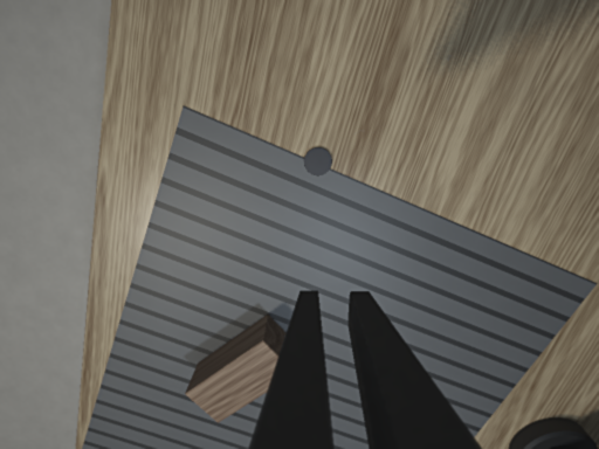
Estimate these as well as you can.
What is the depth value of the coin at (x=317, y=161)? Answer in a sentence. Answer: From the look of it, the coin at (x=317, y=161) is 30.5 cm from the camera.
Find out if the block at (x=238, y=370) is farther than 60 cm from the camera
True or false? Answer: False.
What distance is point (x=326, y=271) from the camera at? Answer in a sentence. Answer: Point (x=326, y=271) has a depth from the camera of 34.2 cm.
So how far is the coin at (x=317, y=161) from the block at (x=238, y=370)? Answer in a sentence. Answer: The block at (x=238, y=370) lies at a distance from the coin at (x=317, y=161) of about 20.6 cm.
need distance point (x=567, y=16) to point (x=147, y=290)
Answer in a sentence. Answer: distance from point (x=567, y=16) to point (x=147, y=290) is roughly 43.2 cm
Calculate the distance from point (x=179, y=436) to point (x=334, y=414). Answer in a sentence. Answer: Between point (x=179, y=436) and point (x=334, y=414), the distance is 18.7 cm.
